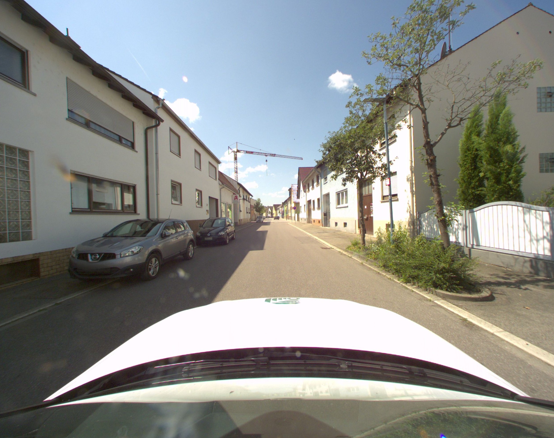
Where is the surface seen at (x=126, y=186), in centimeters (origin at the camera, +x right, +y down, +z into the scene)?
(-677, -144, 973)

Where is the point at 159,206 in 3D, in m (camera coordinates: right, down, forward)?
(-5.93, -0.60, 10.94)

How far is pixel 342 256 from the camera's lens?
25.6 ft

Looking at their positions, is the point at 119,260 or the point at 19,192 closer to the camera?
the point at 119,260

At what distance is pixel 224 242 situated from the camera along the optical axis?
40.0 feet

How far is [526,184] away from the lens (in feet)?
27.7

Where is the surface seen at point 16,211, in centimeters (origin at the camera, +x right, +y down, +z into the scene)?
(-643, -18, 540)

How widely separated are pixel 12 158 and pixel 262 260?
6.93 meters

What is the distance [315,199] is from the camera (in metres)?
28.5

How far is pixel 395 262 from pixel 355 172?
446 centimetres

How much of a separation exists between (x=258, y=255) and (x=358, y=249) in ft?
12.5

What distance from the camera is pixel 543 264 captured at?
14.6 feet

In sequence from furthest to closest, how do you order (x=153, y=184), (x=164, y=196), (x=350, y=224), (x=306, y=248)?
(x=350, y=224)
(x=164, y=196)
(x=153, y=184)
(x=306, y=248)

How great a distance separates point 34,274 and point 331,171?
10086 millimetres

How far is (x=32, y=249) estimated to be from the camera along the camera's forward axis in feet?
18.2

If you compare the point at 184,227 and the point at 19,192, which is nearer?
the point at 19,192

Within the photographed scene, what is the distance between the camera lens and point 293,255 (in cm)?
817

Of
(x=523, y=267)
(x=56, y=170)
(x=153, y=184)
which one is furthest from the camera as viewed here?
(x=153, y=184)

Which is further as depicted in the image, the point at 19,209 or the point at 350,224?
the point at 350,224

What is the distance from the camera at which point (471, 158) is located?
7.34 m

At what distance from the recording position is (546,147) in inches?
331

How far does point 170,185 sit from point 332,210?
13.9m

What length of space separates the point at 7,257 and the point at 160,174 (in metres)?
6.94
